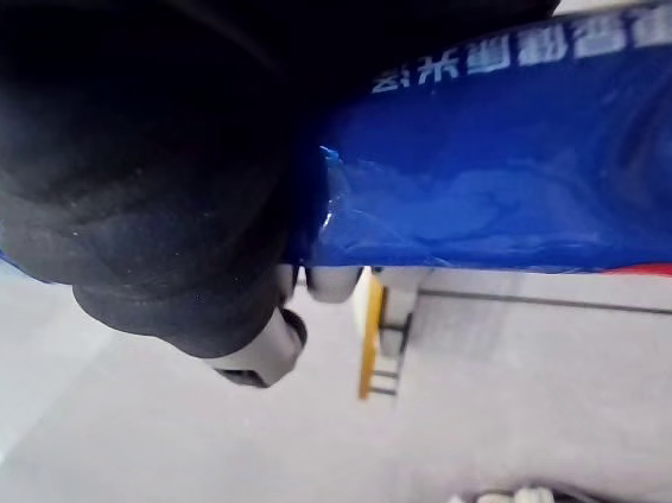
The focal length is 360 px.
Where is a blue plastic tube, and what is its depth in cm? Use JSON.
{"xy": [498, 178], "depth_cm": 6.5}
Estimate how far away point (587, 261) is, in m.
0.07
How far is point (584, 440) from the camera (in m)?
0.59
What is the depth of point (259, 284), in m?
0.07
